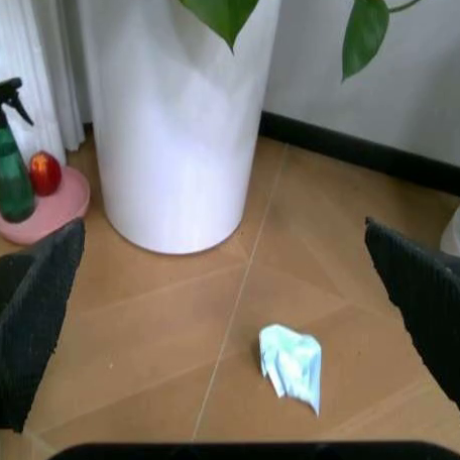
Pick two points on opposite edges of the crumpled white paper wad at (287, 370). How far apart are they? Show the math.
Real size ≈ 9.6 cm
Opposite edges: (261, 370), (321, 370)
Apparent size = 321 - 261 = 60 px
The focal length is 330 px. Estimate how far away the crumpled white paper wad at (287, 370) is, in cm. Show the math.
Depth = focal length * real size / apparent size = 330 * 9.6 / 60 = 52.8 cm
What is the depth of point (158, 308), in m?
0.59
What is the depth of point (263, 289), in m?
0.63
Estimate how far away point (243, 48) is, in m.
0.51
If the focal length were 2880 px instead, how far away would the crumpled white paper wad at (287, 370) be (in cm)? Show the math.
Depth = focal length * real size / apparent size = 2880 * 9.6 / 60 = 460.8 cm
